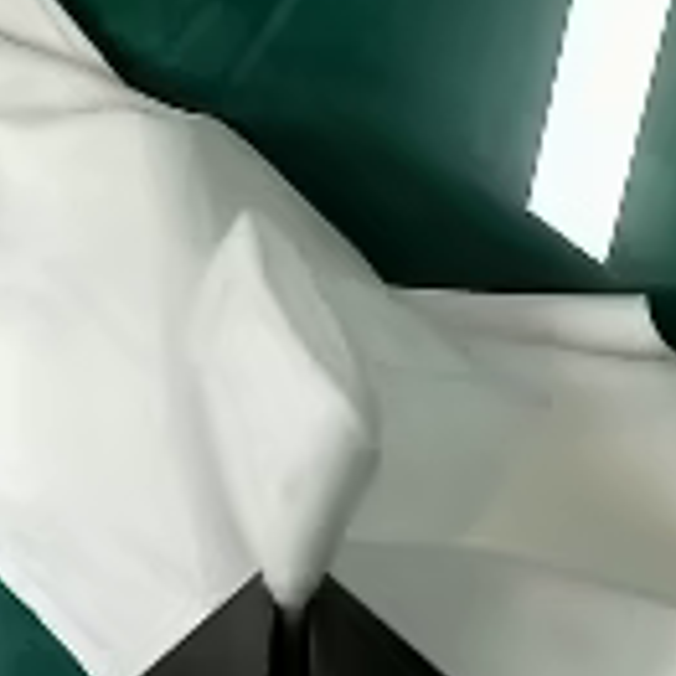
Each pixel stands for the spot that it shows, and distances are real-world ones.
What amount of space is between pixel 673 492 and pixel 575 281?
5.6 cm

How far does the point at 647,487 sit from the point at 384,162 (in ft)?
0.35

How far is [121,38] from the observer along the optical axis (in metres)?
0.35

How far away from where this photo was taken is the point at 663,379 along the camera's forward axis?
10.96 inches

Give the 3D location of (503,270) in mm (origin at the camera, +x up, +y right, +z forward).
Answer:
(17, 41, 306)

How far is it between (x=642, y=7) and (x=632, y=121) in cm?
2.5

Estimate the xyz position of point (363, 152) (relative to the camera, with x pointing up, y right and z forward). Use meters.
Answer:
(0.049, 0.006, 0.319)

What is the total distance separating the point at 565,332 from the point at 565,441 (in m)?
0.03

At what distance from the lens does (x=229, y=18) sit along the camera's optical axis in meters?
0.33

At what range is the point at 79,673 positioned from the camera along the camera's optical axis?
41.1 centimetres

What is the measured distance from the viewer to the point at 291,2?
323 mm

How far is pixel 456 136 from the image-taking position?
0.31 metres

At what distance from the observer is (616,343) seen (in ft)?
0.94

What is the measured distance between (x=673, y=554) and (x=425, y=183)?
0.11 m

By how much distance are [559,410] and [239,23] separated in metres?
0.14

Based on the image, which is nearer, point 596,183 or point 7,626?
point 596,183

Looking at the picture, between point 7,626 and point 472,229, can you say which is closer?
point 472,229

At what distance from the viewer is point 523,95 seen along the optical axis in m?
0.30

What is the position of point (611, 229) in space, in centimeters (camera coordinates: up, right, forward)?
(2.5, 6.4, 29.0)

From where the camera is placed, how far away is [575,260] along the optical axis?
296 millimetres
